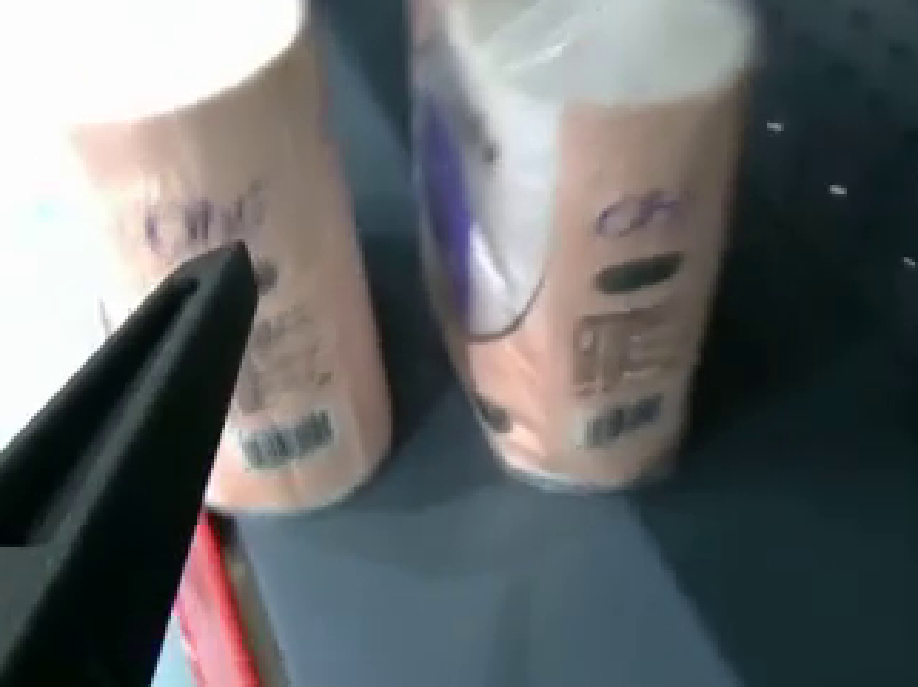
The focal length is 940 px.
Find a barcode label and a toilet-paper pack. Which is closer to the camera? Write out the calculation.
Barcode label: pixel (283, 446), depth ≈ 31.5 cm
Toilet-paper pack: pixel (580, 61), depth ≈ 24.0 cm
Depths: 24.0 < 31.5
Closer to the camera: toilet-paper pack
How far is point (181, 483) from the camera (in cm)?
10.0
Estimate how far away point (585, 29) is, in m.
0.244
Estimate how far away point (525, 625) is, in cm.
31.8
